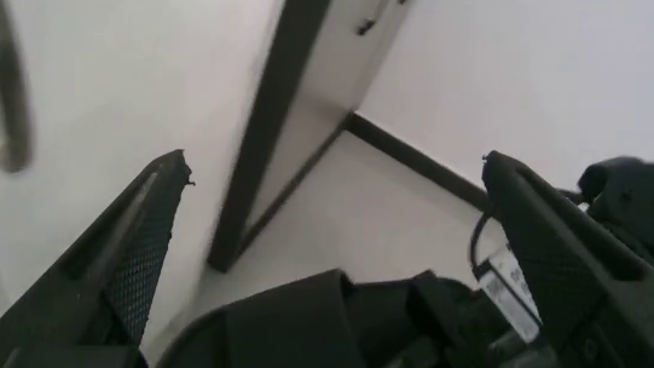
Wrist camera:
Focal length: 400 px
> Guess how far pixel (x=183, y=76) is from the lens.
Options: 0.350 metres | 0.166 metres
0.350 metres
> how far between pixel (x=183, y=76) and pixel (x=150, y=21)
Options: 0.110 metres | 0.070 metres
0.070 metres
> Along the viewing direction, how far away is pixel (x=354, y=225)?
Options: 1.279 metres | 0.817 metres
1.279 metres
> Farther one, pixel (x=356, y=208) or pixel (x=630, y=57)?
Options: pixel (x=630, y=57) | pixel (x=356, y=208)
pixel (x=356, y=208)
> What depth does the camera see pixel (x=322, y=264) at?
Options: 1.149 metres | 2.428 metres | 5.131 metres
1.149 metres
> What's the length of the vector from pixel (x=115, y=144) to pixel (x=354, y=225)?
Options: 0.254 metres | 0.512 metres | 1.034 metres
1.034 metres
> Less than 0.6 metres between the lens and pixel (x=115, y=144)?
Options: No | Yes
Yes
